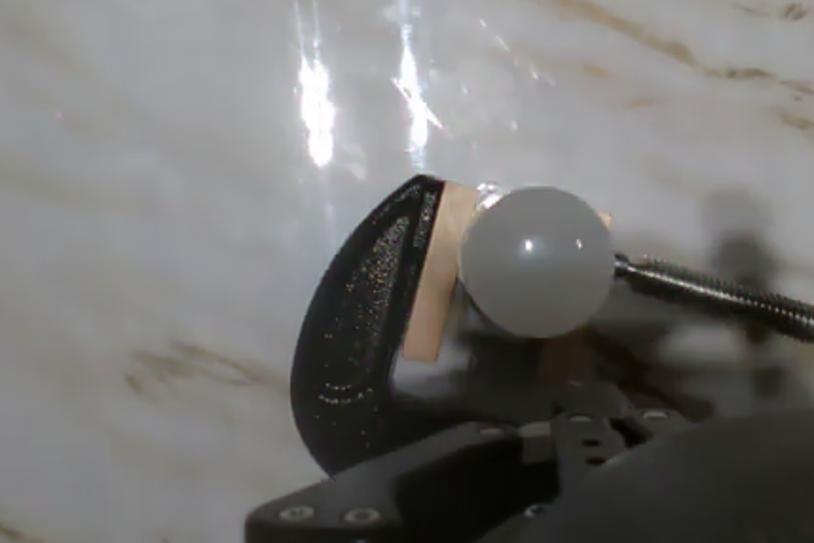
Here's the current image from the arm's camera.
**Question:** Before I do anything, I need to know how wide the bulb is. Use mm.
**Answer:** 47 mm

**Question:** how far away is the bulb from the camera in this shot
Use mm.
**Answer:** 265 mm

